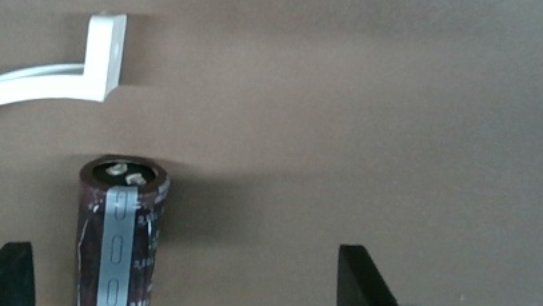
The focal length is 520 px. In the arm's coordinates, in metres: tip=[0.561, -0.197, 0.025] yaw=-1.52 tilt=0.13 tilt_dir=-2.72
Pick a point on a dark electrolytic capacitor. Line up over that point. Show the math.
Dark electrolytic capacitor: pixel (123, 189)
Where the gripper would land: (186, 223)
Gap right in the image ~ -0.019 m
Gap up in the image ~ 0.027 m
Image right, in the arm's axes = (cos(yaw), sin(yaw)) = (cos(-1.52), sin(-1.52)) = (0.051, -0.999)
Image up, in the arm's axes = (-sin(yaw), cos(yaw)) = (0.999, 0.051)
Move = gap right * image right + gap up * image up = -0.019 * (0.051, -0.999) + 0.027 * (0.999, 0.051) = (0.026, 0.020) m
Goal = tip + move = (0.561, -0.197) + (0.026, 0.020) = (0.587, -0.177) m
Length of the move = sqrt(0.026**2 + 0.020**2) = 0.033 m
Lined up to begin with (within 0.02 m)? 0.033 >= 0.02, so no
